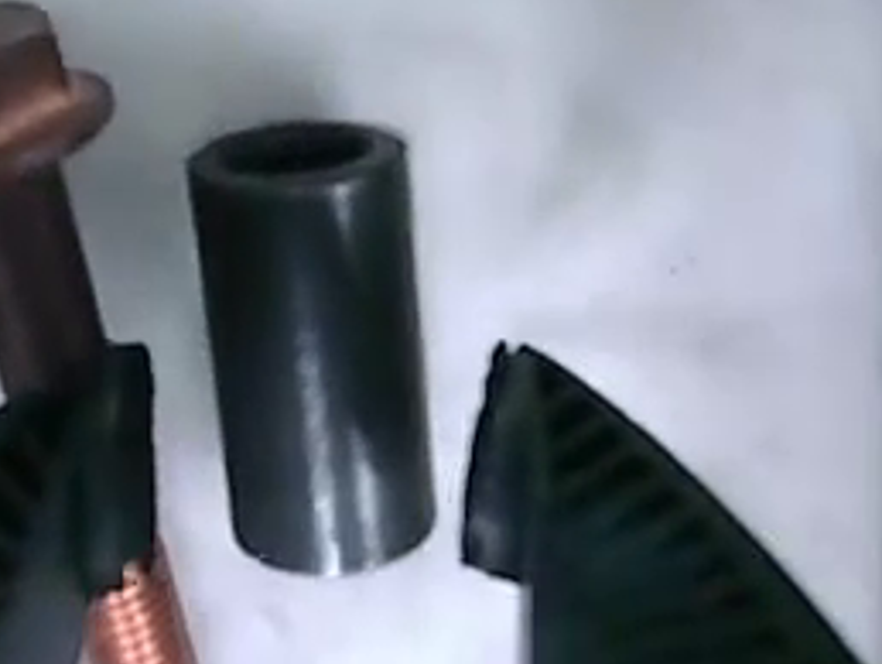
In the real world, how wide is the short black sleeve seen at 309,330?
0.7 inches
i need the depth for the flanged bolt seen at 8,251
A: 4.8 inches B: 2.4 inches
A
Please tell me how long the short black sleeve seen at 309,330 is.
A: 2.4 inches B: 0.9 inches C: 1.5 inches D: 3.8 inches
C
